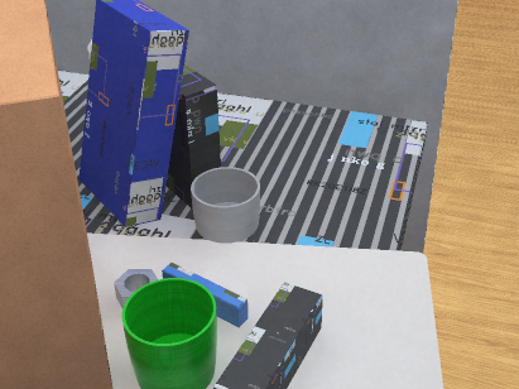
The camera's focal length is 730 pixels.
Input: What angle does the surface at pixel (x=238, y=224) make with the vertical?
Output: 3°.
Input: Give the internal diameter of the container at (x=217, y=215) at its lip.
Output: 57 millimetres.
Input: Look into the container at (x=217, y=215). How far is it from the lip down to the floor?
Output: 38 millimetres.
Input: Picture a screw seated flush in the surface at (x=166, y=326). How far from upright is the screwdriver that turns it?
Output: 85°.
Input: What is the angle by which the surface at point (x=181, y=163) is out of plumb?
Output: 0°.
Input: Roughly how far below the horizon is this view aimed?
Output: 36°.
